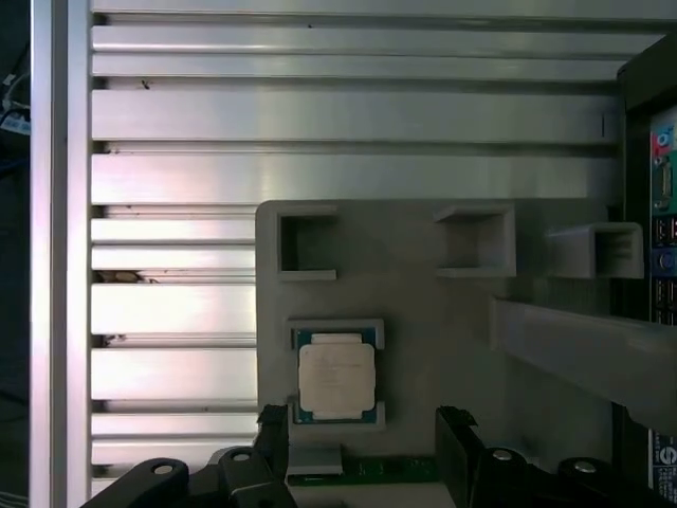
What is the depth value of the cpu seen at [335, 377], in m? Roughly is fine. About 0.24 meters
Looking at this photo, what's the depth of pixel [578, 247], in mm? About 224 millimeters
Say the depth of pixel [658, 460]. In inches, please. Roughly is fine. About 10 inches
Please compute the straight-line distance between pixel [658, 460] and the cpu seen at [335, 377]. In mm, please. About 197 millimeters
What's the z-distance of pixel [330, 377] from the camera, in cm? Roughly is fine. About 24 centimeters
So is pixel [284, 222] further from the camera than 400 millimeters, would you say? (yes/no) No
